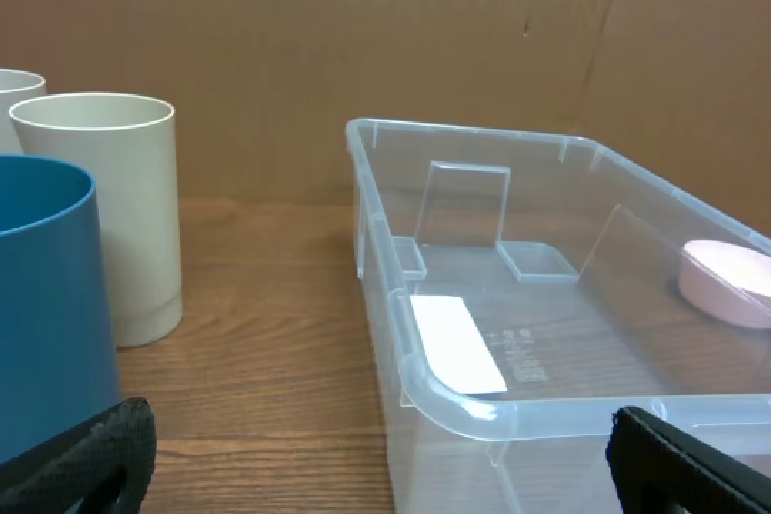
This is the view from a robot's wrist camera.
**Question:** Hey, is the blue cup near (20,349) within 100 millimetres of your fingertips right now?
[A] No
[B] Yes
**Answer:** [A]

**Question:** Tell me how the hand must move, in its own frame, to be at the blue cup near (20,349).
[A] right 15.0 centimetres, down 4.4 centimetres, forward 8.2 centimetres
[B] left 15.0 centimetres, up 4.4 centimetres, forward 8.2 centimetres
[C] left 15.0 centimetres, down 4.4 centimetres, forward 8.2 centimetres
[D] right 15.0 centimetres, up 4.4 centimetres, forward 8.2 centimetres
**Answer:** [C]

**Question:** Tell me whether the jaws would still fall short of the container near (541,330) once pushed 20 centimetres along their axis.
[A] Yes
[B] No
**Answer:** [A]

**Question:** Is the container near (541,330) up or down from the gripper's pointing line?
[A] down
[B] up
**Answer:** [A]

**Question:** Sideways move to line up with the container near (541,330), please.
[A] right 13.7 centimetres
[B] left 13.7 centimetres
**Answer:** [A]

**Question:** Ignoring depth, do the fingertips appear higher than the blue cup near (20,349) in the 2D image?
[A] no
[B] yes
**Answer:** [A]

